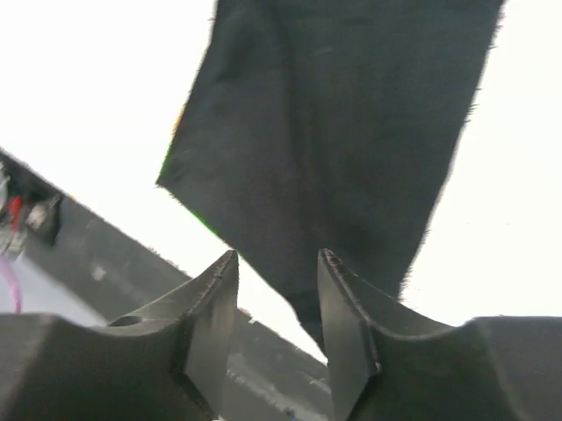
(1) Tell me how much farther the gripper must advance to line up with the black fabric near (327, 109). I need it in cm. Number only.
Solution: 10.0
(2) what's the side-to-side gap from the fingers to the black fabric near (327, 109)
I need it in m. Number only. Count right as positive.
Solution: 0.028
